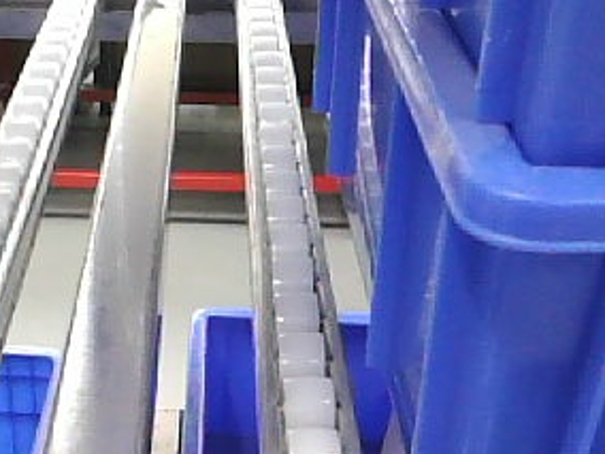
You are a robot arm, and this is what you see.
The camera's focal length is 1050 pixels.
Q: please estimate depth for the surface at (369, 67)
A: 60.2cm.
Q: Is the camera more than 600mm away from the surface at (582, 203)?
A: No.
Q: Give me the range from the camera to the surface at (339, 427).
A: Somewhere near 41.7cm.
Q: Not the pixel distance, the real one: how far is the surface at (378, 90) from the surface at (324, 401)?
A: Looks like 19.9cm.
